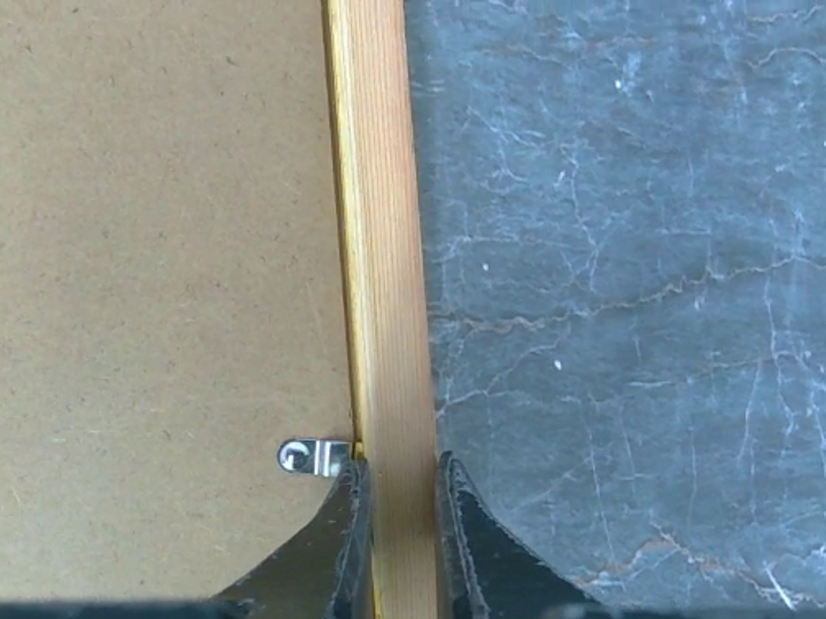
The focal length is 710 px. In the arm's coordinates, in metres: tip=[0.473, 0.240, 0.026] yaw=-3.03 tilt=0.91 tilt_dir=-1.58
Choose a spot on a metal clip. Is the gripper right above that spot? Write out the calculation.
Metal clip: at (308, 457)
Going straight down, the gripper lands at: (404, 473)
Offset right in the image ≈ -0.021 m
Offset up in the image ≈ 0.003 m
Image right, in the arm's axes = (cos(yaw), sin(yaw)) = (cos(-3.03), sin(-3.03)) = (-0.994, -0.111)
Image up, in the arm's axes = (-sin(yaw), cos(yaw)) = (0.111, -0.994)
Move = offset right × image right + offset up × image up = -0.021 × (-0.994, -0.111) + 0.003 × (0.111, -0.994) = (0.021, -0.001) m
Goal = tip + move = (0.473, 0.240) + (0.021, -0.001) = (0.494, 0.239) m
Length of the move = √(0.021² + (-0.001)²) = 0.021 m
Lined up (within 0.02 m)? 0.021 ≥ 0.02, so no
